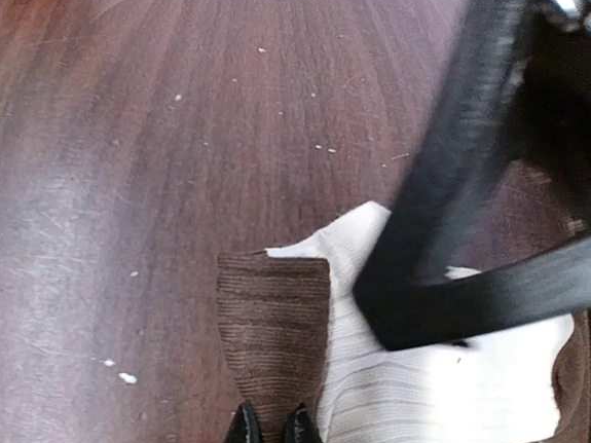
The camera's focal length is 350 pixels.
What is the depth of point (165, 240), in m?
0.108
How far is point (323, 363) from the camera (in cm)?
9.9
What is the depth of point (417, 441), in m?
0.105
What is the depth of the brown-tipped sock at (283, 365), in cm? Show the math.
Physical size ~ 2.9 cm
Edge pixels: (228, 365), (323, 365)
Apparent size = 323 - 228 = 95 px
Distance from the camera = focal length * physical size / apparent size = 350 * 2.9 / 95 = 10.7 cm
